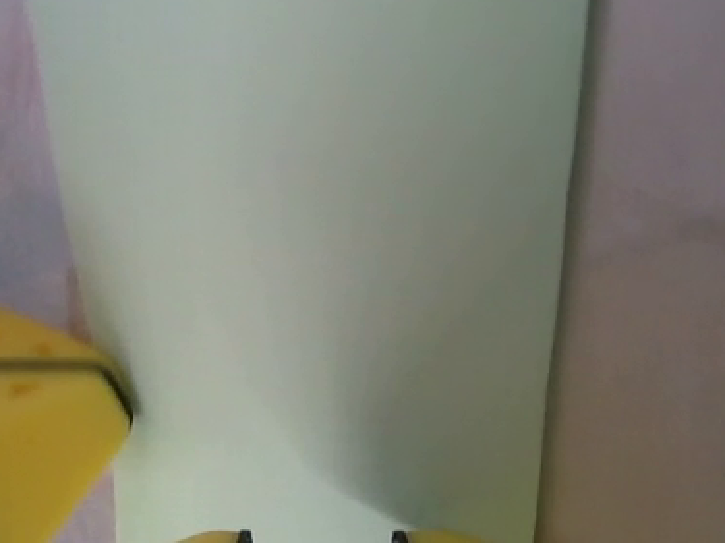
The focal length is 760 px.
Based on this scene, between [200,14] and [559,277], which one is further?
[200,14]

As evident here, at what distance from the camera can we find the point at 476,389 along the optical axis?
81mm

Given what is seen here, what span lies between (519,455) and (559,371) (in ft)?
0.039

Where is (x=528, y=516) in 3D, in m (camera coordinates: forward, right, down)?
(0.081, 0.017, 0.026)

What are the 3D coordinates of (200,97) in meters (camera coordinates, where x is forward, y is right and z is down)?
(0.097, -0.021, -0.022)

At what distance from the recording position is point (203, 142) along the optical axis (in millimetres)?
99

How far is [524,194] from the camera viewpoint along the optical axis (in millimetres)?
69

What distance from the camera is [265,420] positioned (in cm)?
11.0

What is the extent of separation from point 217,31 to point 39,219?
72 mm

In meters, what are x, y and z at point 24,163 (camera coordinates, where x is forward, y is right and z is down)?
(0.140, -0.064, -0.021)

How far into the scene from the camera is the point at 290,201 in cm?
9.1

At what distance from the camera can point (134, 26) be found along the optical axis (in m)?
0.102

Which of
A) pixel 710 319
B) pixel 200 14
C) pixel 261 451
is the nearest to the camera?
pixel 710 319

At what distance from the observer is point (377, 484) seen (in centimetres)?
9.7

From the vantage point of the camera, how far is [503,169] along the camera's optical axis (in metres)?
0.070

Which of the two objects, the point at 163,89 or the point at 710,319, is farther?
the point at 163,89

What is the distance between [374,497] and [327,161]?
44 mm

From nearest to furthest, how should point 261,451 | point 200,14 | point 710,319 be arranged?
point 710,319
point 200,14
point 261,451

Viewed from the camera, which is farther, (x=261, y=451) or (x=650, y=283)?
(x=261, y=451)

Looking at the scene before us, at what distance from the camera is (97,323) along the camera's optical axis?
0.458ft

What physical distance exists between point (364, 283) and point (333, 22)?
0.094 feet

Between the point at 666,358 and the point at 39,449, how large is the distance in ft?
0.330
